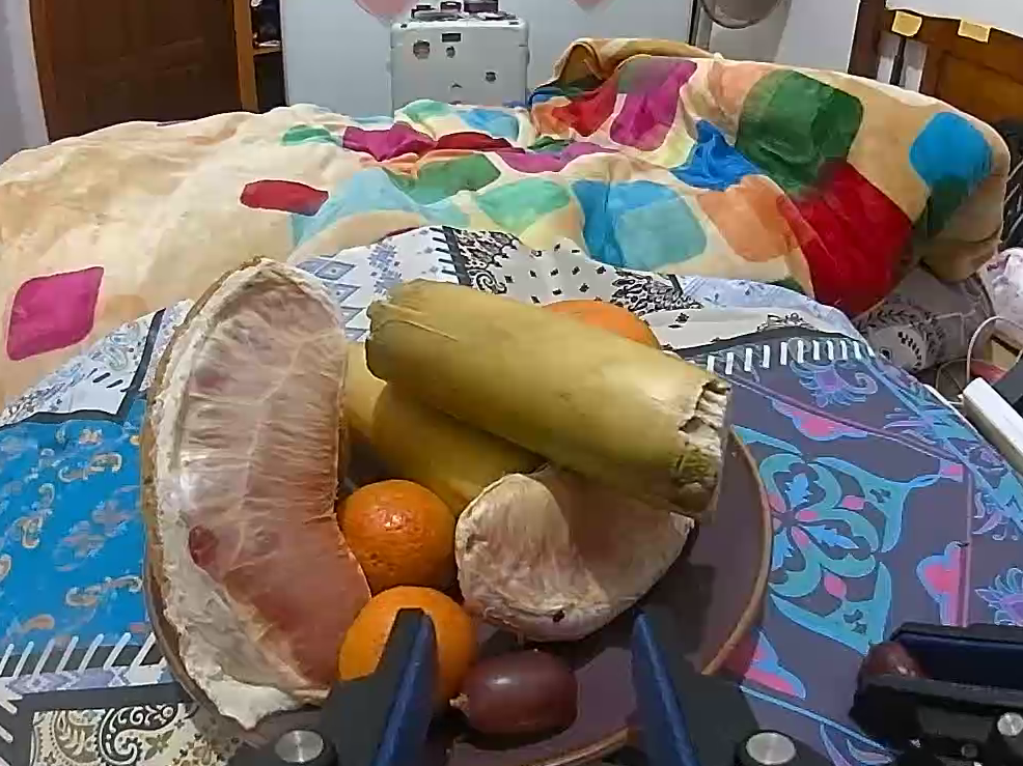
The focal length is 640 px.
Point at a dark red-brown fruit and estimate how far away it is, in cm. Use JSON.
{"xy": [520, 691], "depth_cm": 13.3}
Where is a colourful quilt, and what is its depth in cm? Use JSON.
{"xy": [638, 190], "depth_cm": 56.9}
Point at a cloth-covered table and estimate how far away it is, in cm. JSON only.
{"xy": [18, 523], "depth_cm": 19.3}
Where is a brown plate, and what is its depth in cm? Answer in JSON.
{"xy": [742, 511], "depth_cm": 18.8}
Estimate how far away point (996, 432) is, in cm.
53.9
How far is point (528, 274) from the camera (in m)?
0.422
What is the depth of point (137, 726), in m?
0.144
